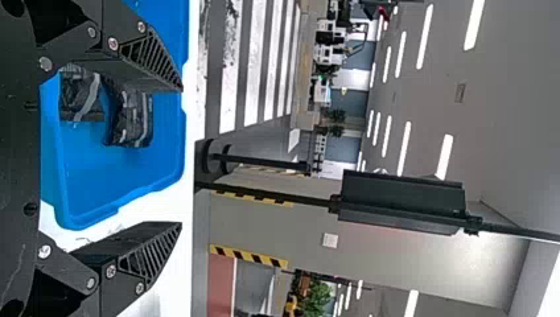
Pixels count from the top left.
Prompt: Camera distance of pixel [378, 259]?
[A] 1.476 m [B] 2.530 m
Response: B

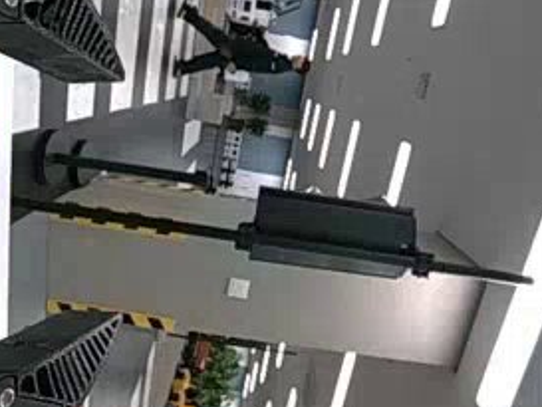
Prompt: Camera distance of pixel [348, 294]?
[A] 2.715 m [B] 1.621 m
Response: A

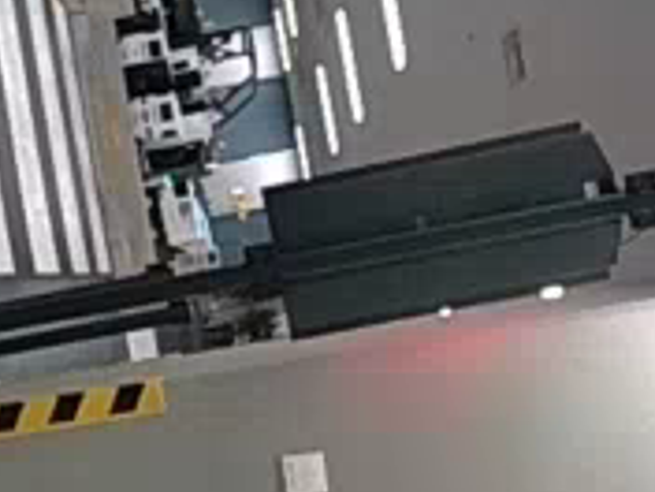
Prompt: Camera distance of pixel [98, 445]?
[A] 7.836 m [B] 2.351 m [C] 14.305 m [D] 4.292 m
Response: B

